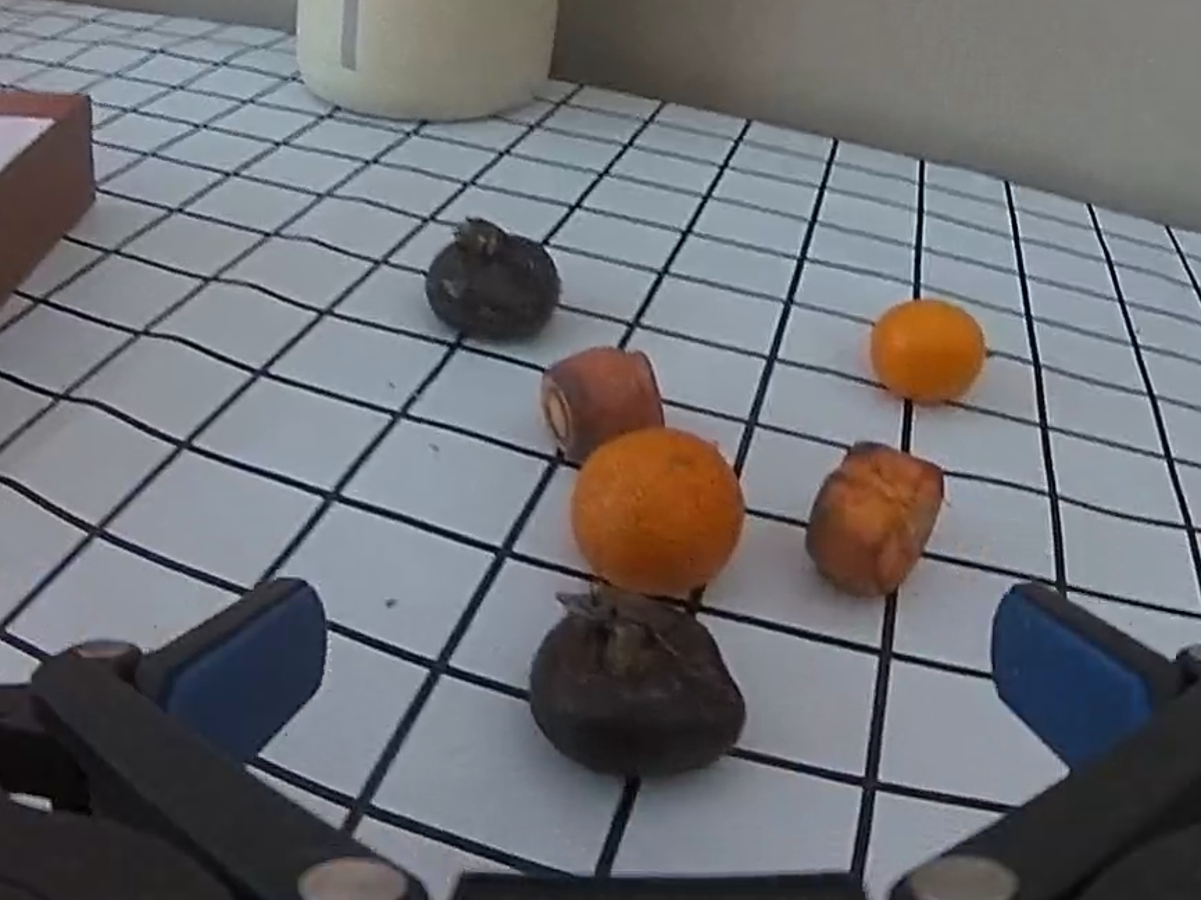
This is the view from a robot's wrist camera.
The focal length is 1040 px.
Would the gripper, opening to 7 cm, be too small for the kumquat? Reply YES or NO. NO
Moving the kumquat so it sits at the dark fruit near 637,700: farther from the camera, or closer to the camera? closer
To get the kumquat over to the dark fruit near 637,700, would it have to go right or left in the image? left
